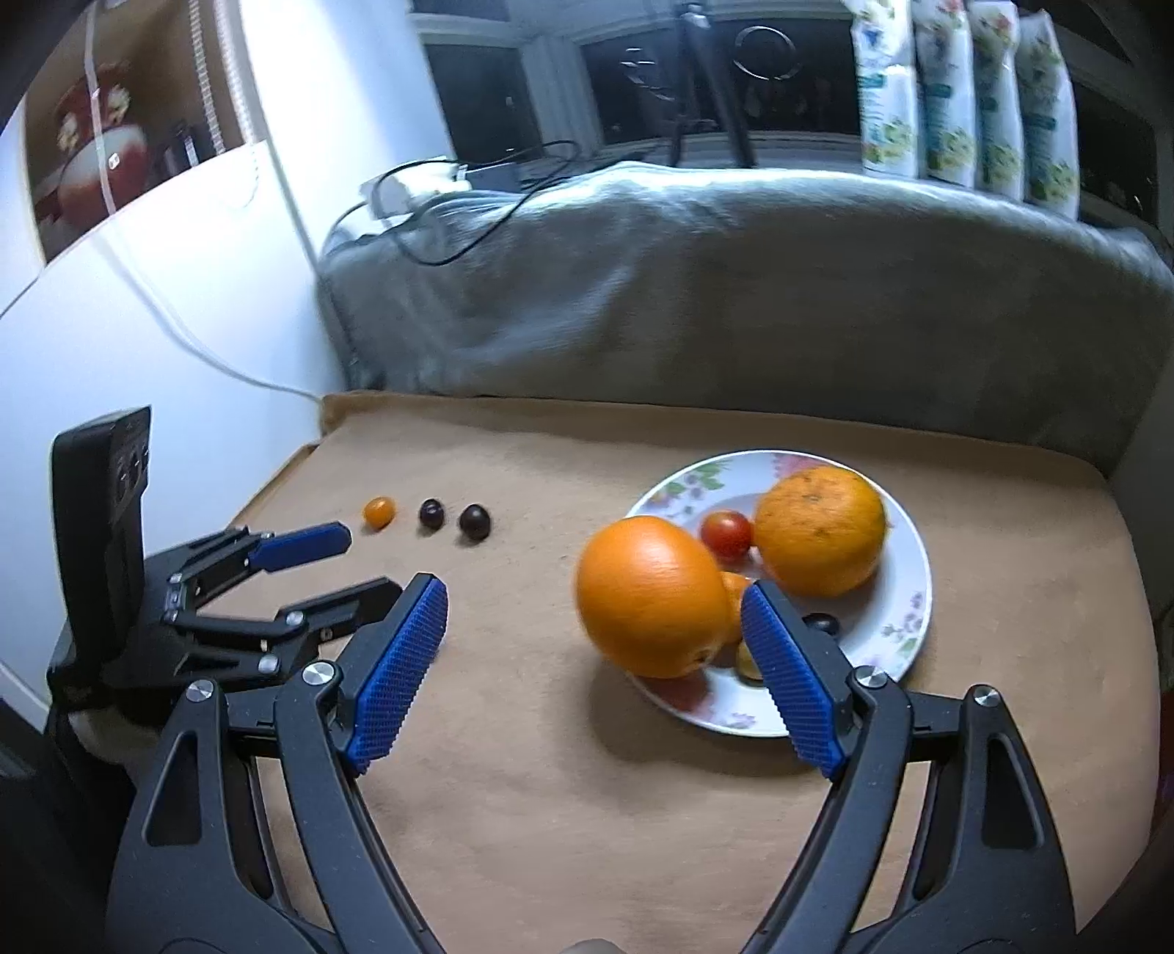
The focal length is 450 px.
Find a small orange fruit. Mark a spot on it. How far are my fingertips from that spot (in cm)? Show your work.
Where the fingertips would meet: at (593, 588), depth ≈ 12.9 cm
Small orange fruit: at (650, 594), depth ≈ 16.7 cm
Forward = object depth - fingertip depth = 16.7 - 12.9 = 3.8 cm
Right of the fingertips ≈ 2.2 cm
Down from the fingertips ≈ 1.3 cm
Straight-line distance = √(forward² + right² + down²) = √(3.8² + 2.2² + 1.3²) = 4.6 cm
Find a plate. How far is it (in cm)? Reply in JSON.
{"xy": [882, 617], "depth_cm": 18.9}
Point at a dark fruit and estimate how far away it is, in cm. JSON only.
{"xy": [475, 521], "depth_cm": 31.8}
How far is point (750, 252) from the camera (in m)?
0.25
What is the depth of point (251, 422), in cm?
41.6
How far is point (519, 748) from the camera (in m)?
0.20
